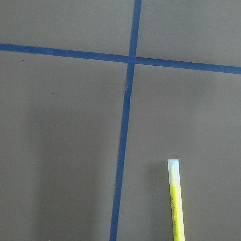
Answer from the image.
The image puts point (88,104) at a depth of 344 millimetres.
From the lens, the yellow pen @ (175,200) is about 330 millimetres away.
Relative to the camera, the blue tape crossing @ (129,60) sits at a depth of 339 millimetres.
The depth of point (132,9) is 338 millimetres.
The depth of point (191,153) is 337 millimetres.
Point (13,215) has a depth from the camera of 353 millimetres.
